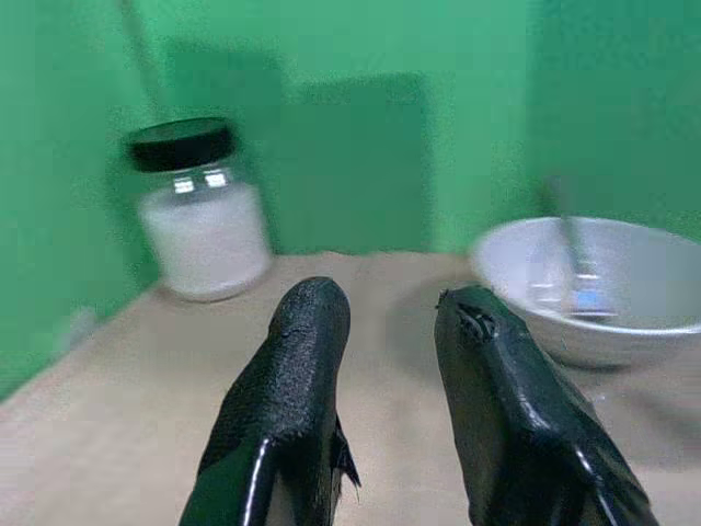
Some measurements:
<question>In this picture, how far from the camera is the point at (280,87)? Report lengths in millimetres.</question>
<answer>412 millimetres.</answer>
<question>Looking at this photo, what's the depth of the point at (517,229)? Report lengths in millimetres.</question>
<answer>356 millimetres.</answer>
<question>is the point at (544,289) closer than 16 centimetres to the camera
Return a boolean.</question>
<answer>False</answer>
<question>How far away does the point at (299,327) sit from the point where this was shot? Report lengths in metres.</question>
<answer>0.076 metres.</answer>
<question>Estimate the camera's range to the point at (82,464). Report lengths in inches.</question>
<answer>10.9 inches.</answer>
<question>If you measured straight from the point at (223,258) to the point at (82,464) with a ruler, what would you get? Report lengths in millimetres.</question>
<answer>190 millimetres.</answer>
